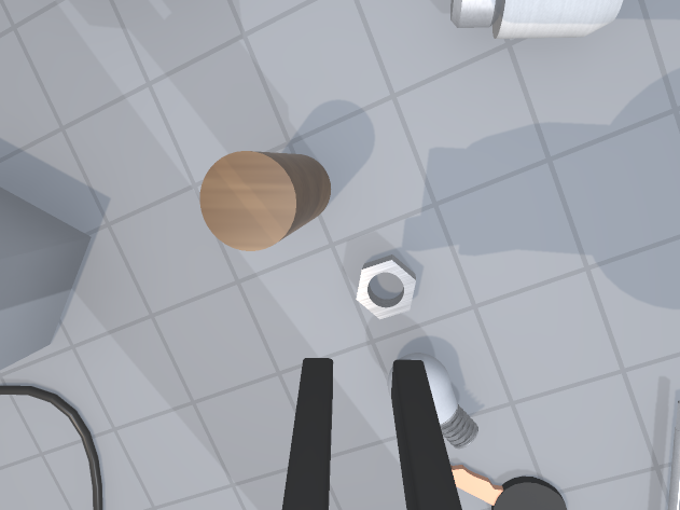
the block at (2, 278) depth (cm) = 15.0
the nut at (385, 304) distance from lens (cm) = 17.0
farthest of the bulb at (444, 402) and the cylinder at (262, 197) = bulb
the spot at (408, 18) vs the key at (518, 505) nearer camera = spot at (408, 18)
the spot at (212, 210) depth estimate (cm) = 11.9
